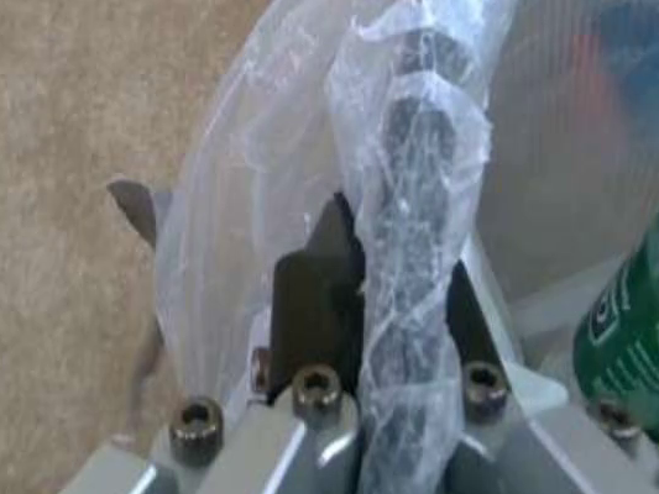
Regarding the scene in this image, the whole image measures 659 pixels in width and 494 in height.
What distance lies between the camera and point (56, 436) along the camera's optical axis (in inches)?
16.70

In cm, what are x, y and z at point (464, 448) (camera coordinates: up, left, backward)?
(-2.4, -2.1, -9.7)

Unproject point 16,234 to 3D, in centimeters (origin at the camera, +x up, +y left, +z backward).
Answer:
(0.8, 25.2, -47.7)

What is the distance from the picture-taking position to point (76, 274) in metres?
0.47

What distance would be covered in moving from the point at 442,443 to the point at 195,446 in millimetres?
38

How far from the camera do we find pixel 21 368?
440mm

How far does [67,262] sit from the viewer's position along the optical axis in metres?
0.47

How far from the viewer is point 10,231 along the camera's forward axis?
18.83 inches

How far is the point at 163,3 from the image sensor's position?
55.7 centimetres

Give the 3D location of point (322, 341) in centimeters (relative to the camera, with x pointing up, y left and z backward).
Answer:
(-1.3, 0.2, -11.1)

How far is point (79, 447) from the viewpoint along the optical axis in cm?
42.1

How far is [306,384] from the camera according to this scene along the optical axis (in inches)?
3.93

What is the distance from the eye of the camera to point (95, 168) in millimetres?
497
